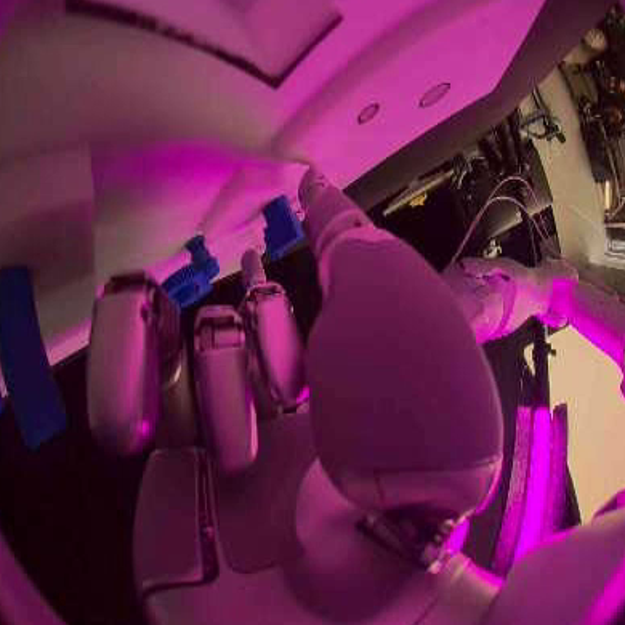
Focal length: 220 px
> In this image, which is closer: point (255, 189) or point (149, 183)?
point (149, 183)
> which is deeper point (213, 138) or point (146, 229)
point (146, 229)
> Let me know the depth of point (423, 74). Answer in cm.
approximately 6.9 centimeters
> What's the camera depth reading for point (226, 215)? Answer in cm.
approximately 11.5 centimeters
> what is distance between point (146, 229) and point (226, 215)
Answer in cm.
approximately 4.6 centimeters
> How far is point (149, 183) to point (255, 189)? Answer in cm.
approximately 5.8 centimeters
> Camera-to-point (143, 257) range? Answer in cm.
approximately 10.7 centimeters
